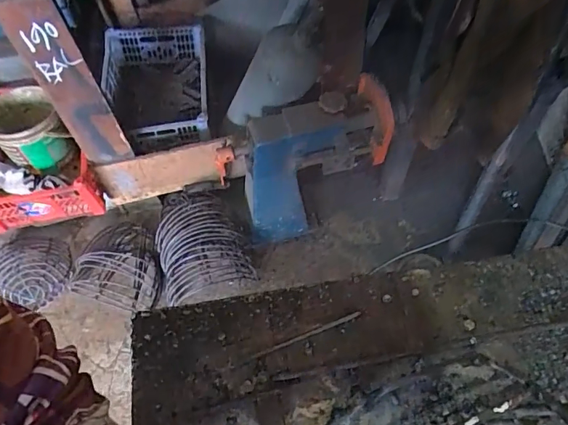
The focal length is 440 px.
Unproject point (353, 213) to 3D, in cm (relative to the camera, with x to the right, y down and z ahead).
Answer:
(23.3, 0.4, 147.6)

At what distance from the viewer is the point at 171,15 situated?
63.38 inches

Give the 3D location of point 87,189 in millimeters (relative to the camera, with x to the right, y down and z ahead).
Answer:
(-540, -63, 1207)

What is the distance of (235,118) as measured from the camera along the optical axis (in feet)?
4.219

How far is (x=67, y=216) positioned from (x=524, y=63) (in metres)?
1.196

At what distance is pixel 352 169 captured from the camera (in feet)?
4.807

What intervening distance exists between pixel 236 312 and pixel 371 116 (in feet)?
3.055

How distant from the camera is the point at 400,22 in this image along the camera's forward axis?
1.121 meters

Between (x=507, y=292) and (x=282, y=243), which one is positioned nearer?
(x=507, y=292)

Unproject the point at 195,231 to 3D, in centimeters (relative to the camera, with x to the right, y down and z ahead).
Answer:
(-24.9, 5.4, 124.1)

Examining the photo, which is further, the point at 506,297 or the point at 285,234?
the point at 285,234

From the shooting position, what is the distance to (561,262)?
1.179ft

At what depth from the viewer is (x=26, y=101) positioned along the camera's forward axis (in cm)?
129.4

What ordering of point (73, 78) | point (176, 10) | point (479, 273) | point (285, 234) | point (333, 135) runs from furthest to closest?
point (176, 10), point (285, 234), point (333, 135), point (73, 78), point (479, 273)

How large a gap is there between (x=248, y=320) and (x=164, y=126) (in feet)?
3.479

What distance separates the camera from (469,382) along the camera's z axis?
0.317 metres

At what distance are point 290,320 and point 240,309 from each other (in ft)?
0.128

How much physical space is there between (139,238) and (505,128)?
104.5 cm

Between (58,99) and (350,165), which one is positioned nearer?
(58,99)

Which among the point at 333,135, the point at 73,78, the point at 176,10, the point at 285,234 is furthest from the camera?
the point at 176,10

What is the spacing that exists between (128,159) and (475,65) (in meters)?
0.900

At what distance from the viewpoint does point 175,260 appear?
123.8 cm

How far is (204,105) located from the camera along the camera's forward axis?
1.550 metres
